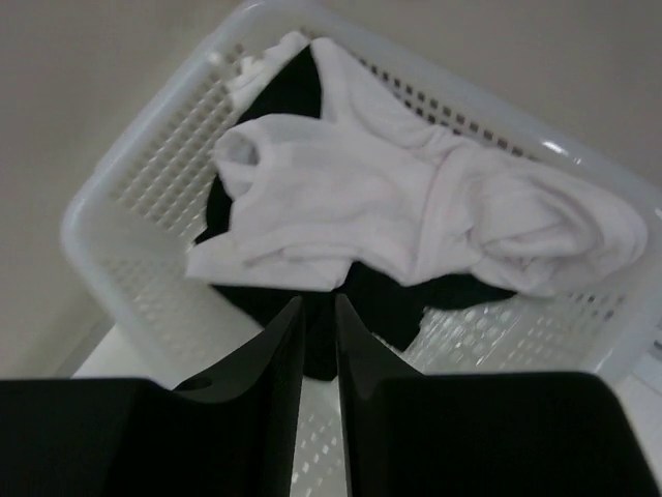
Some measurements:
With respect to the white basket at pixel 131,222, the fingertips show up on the right side of the frame.
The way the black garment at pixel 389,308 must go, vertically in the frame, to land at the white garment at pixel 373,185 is up.
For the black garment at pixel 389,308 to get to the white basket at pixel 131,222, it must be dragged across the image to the left.
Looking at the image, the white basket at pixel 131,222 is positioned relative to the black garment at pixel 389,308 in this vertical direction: up.
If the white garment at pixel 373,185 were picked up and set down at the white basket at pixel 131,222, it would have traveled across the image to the left.
